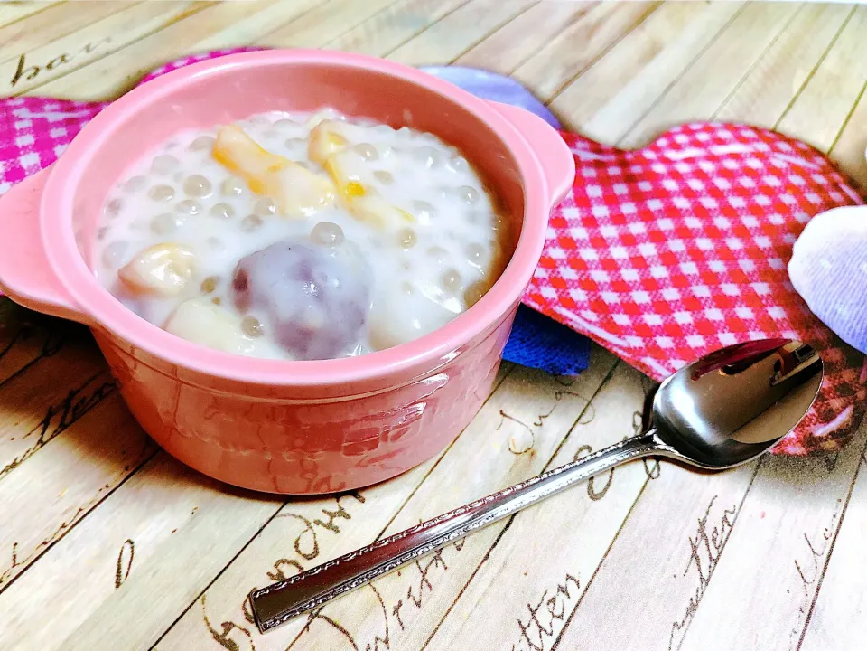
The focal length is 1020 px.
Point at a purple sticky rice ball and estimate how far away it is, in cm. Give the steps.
Location: (306, 297)
Opposite edges: (236, 268), (366, 322)
Size in pixels = sqrt((366 - 236)^2 + (322 - 268)^2) = 141 px
True size ≈ 3.1 cm
Depth = focal length * true size / size in pixels = 1020 * 3.1 / 141 = 22.4 cm
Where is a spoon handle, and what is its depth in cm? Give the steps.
Location: (431, 535)
Opposite edges: (254, 615), (655, 438)
Size in pixels = sqrt((655 - 254)^2 + (615 - 438)^2) = 438 px
True size ≈ 10.5 cm
Depth = focal length * true size / size in pixels = 1020 * 10.5 / 438 = 24.5 cm
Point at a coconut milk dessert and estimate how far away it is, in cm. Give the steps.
Location: (302, 235)
Opposite edges: (96, 242), (504, 235)
Size in pixels = sqrt((504 - 96)^2 + (242 - 235)^2) = 408 px
True size ≈ 9.9 cm
Depth = focal length * true size / size in pixels = 1020 * 9.9 / 408 = 24.8 cm
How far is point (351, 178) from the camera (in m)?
0.257
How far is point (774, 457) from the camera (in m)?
0.277
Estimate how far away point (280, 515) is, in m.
0.253
